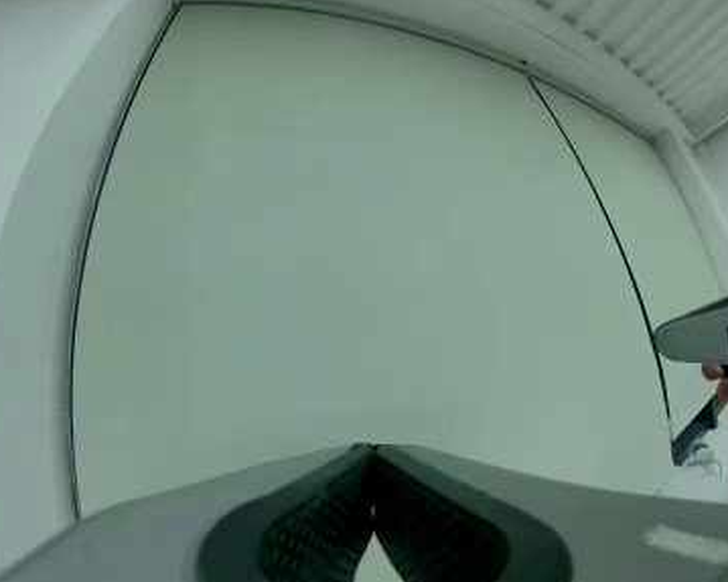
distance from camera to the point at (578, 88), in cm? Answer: about 153.7 centimeters
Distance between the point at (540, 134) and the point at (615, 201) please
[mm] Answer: about 493 millimeters
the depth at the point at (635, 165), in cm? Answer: about 150.7 centimeters
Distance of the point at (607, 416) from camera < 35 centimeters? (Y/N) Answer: N
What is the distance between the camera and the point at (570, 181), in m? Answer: about 1.079 meters
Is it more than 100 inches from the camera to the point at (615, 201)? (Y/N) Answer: N
